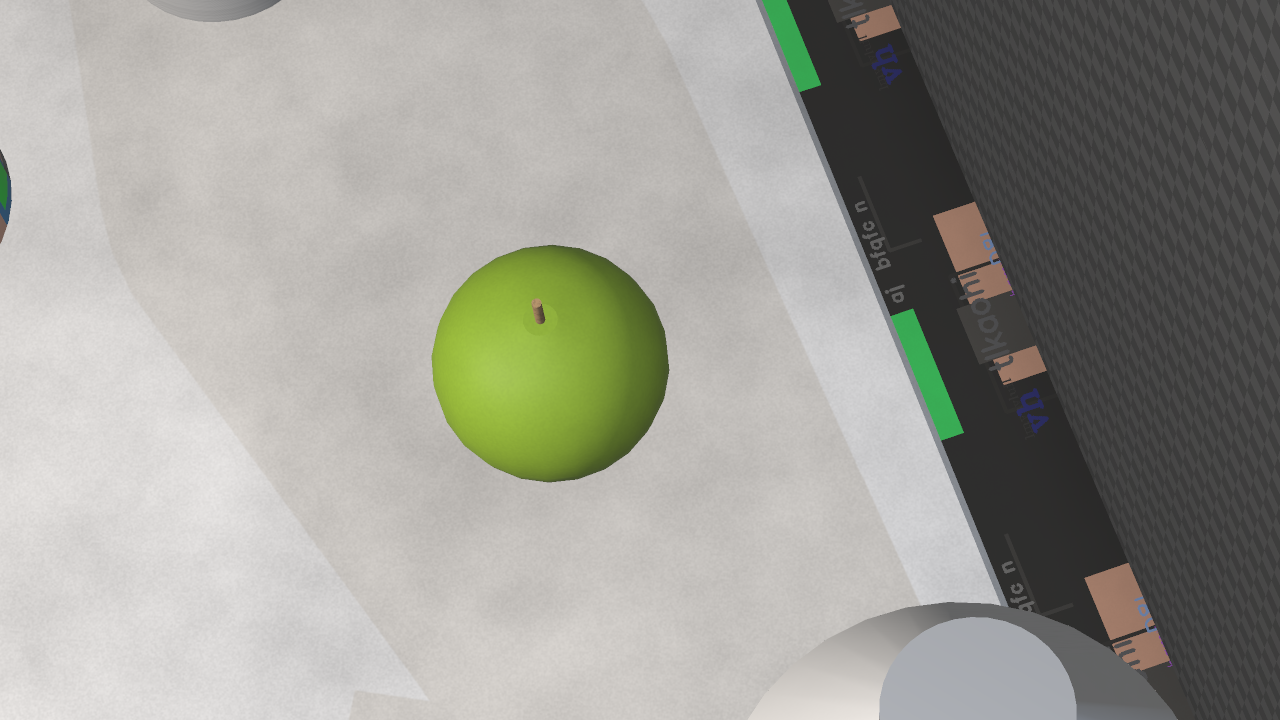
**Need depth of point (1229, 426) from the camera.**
132.0 cm from the camera.

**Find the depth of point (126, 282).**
I'd say 87.3 cm.

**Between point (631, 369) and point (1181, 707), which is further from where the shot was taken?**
That's point (1181, 707).

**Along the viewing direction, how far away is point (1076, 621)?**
Maybe 160.8 cm.

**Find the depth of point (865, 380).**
84.8 cm, roughly.

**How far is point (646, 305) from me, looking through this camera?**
Its depth is about 81.6 cm.

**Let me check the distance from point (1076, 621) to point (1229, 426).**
About 30.7 cm, straight-line.

